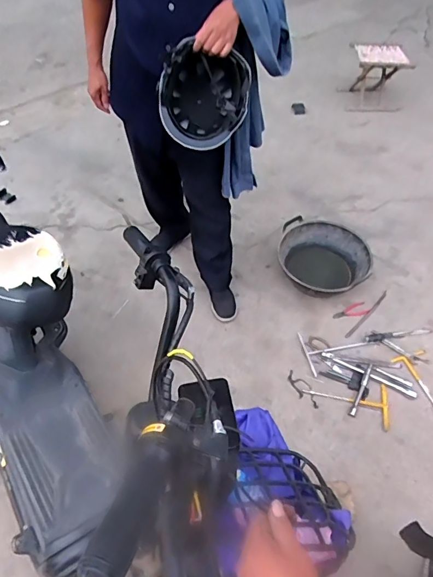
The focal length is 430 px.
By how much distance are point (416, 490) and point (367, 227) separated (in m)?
1.083

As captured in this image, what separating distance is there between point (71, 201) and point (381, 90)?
1796mm

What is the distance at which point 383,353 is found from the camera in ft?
5.120

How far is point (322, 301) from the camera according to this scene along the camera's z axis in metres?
1.674

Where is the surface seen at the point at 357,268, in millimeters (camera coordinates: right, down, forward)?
(562, -82, 1720)

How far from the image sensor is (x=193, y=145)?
1067mm

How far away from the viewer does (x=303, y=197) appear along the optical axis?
2.044m

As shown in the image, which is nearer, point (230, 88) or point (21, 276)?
point (21, 276)

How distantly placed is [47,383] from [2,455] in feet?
0.603

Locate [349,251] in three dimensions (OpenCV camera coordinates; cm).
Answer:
(53.9, -14.9, 174.5)

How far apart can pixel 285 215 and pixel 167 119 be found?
1048 millimetres

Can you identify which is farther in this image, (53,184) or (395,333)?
(53,184)

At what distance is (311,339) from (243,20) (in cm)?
104.3

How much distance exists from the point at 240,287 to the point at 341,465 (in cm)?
73.7

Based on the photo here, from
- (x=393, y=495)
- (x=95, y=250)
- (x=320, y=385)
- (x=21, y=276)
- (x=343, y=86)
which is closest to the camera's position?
(x=21, y=276)

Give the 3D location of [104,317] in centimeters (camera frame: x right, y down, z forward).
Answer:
(-42.4, 11.0, 162.6)

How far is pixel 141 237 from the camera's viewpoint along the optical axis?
79.6 centimetres

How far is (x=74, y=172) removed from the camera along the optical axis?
6.833 feet

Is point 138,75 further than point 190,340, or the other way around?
point 190,340

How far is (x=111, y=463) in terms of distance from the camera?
103.6cm

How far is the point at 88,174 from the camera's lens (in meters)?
2.099

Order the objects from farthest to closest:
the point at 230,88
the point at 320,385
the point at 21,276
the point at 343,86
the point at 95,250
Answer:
the point at 343,86
the point at 95,250
the point at 320,385
the point at 230,88
the point at 21,276

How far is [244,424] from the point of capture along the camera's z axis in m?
0.939
